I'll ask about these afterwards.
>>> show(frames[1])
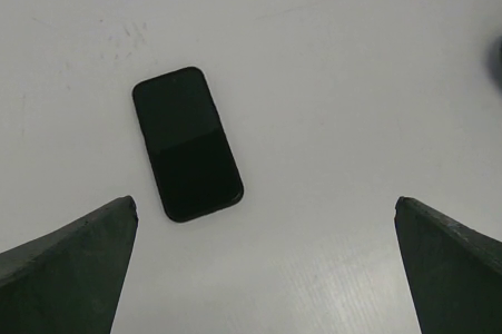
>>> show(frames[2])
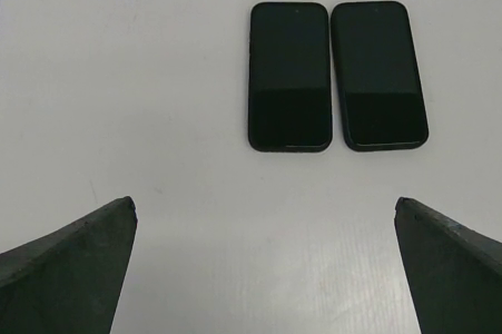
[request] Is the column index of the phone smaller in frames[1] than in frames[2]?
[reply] Yes
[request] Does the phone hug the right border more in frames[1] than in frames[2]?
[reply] No
